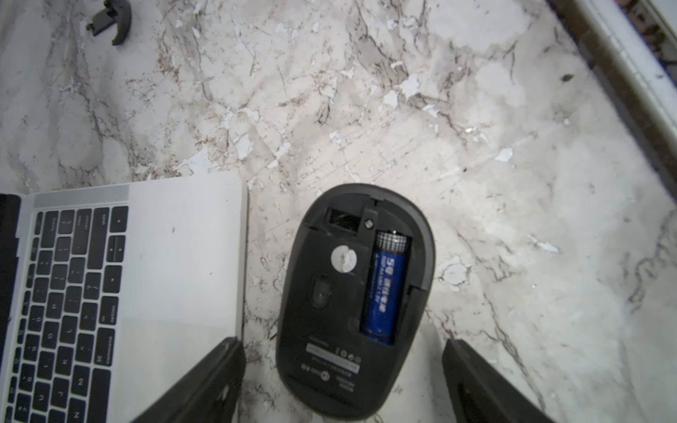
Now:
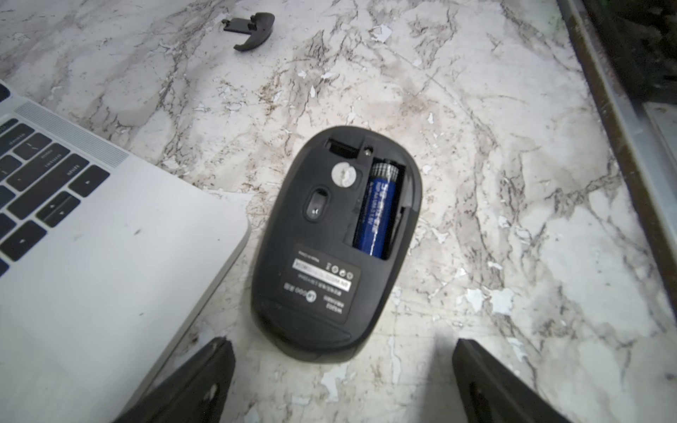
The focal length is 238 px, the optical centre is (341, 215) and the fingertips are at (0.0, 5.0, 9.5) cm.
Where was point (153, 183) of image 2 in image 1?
[157, 193]
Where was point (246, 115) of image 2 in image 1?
[162, 93]
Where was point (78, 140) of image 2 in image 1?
[90, 198]
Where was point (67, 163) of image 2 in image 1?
[97, 217]
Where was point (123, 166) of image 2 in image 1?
[131, 194]
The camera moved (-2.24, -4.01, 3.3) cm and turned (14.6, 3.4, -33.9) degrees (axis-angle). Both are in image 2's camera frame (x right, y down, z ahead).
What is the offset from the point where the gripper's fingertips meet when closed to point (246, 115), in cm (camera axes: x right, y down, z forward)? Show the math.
Same point in image 1: (162, 93)
Lens distortion: small
Corrected for the turn = (162, 93) rotated by (-14.6, -3.4, 33.9) degrees = (240, 84)
Disparity in y = 84 - 115 = -31 px
Pixels from centre = 84 - 215 = -131 px
Depth = (focal length × move down - pixels from centre × move ahead) / disparity = (238 × (-4.01) - (-131) × 3.3) / (-31) = (-954.38 - (-432.3)) / (-31) = -522.08 / (-31) = 16.8 cm
Right of the camera ≈ -6.7 cm
Down from the camera ≈ -6.6 cm
From the fingertips = (right, down, depth) - fingertips = (-6.7, -6.6, 16.8) - (0.0, 5.0, 9.5) = (-6.7, -11.6, 7.3) cm
If I closed now, would that point be between the fingertips? no
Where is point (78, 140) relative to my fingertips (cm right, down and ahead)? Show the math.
Same point in image 1: (90, 198)
Lens distortion: small, but non-square pixels can throw off triangulation
Depth by eye ≈ 15.1 cm
Right of the camera ≈ -16.8 cm
Down from the camera ≈ -4.5 cm
From the fingertips = (right, down, depth) - fingertips = (-16.8, -4.5, 15.1) - (0.0, 5.0, 9.5) = (-16.8, -9.5, 5.6) cm
If I closed now, would that point be between the fingertips? no
